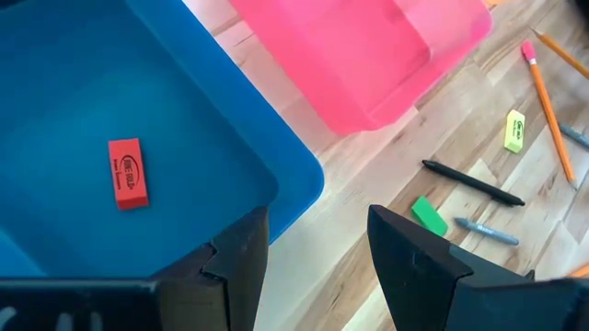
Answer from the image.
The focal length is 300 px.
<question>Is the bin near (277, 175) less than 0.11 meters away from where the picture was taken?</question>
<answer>No.</answer>
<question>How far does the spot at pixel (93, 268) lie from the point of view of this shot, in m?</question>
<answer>0.207</answer>
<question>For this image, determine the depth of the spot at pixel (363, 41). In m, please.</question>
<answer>0.313</answer>
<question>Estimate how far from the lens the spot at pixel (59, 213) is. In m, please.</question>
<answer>0.206</answer>
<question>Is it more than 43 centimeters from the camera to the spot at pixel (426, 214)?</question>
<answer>No.</answer>
